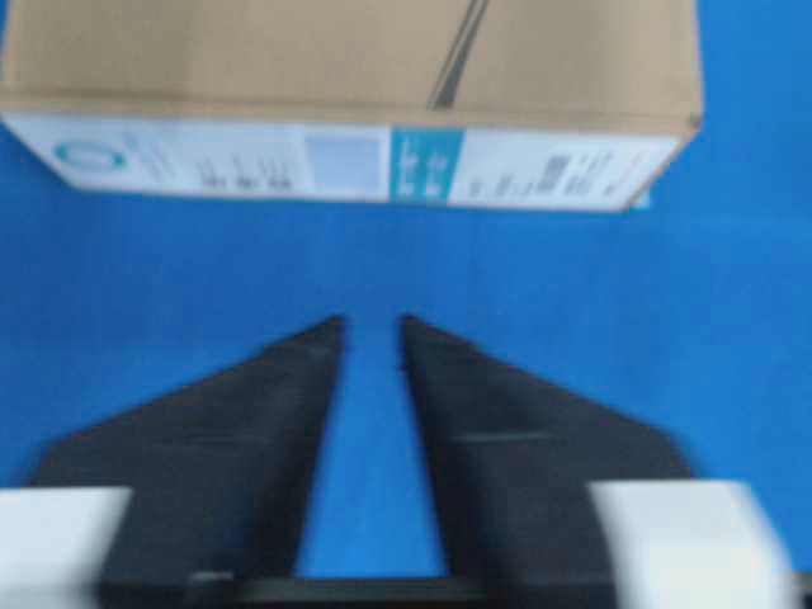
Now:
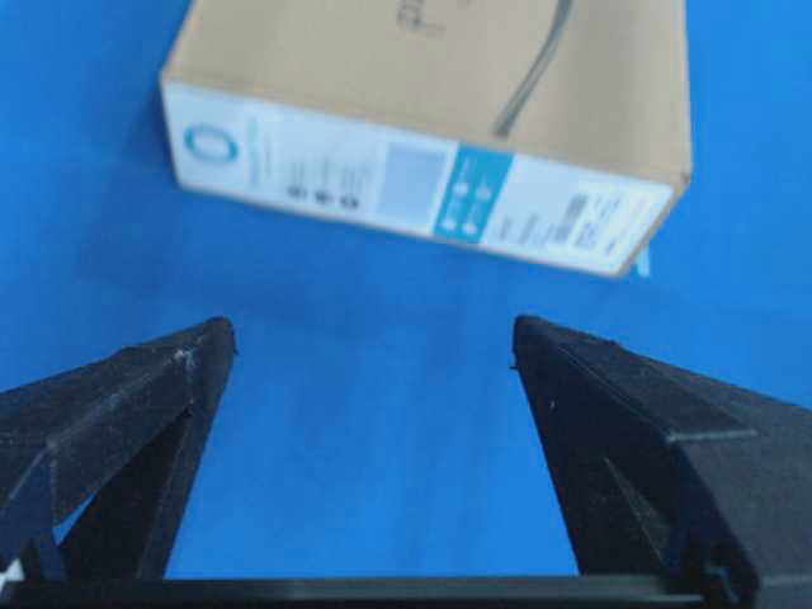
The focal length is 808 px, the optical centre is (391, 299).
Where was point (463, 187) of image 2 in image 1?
[412, 160]
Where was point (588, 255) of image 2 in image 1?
[582, 199]
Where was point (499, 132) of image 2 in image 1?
[439, 102]
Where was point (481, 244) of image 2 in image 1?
[450, 201]
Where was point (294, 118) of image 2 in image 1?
[176, 126]
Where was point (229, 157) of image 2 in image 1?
[115, 165]
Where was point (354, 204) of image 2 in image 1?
[286, 184]
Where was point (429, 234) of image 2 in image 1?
[385, 199]
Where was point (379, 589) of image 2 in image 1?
on the gripper
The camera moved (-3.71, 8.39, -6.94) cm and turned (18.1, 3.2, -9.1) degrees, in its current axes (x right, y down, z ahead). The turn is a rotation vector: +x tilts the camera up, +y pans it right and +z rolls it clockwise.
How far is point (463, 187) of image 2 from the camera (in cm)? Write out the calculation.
Match in image 1: (412, 160)
Lens distortion: small
Corrected for the turn = (412, 160) rotated by (-18.1, -3.2, 9.1) degrees = (368, 418)
Shift in y = 418 - 187 = 231 px
Pixels from centre = 418 - 299 = 119 px
Depth = (focal length * move down - pixels from centre * move ahead) / shift = (808 * 8.39 - 119 * (-6.94)) / 231 = (6779.12 - (-825.86)) / 231 = 7604.98 / 231 = 32.9 cm
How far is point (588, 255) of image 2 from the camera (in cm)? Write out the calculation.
Match in image 1: (582, 199)
Lens distortion: small
Corrected for the turn = (582, 199) rotated by (-18.1, -3.2, 9.1) degrees = (530, 484)
Shift in y = 484 - 255 = 229 px
Pixels from centre = 484 - 299 = 185 px
Depth = (focal length * move down - pixels from centre * move ahead) / shift = (808 * 8.39 - 185 * (-6.94)) / 229 = (6779.12 - (-1283.9)) / 229 = 8063.02 / 229 = 35.2 cm
